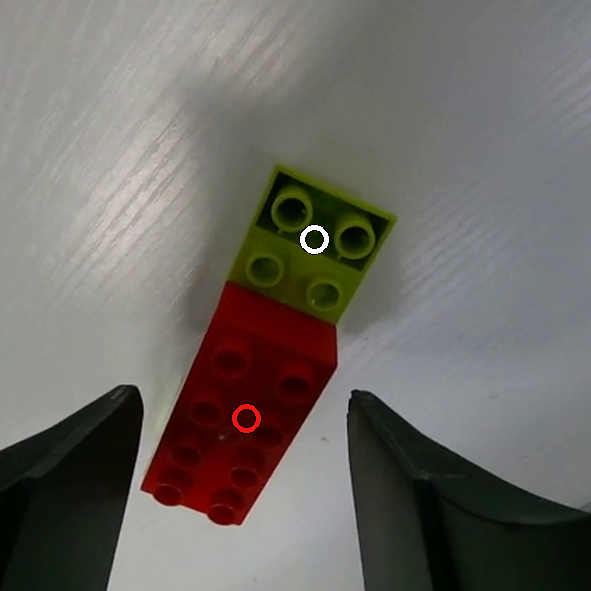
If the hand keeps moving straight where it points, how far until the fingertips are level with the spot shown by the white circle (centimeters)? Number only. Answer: 2.1
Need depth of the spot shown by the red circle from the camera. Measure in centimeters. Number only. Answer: 13.8
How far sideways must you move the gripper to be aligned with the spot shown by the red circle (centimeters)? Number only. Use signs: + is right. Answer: +0.3
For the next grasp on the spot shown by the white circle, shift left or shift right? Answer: right
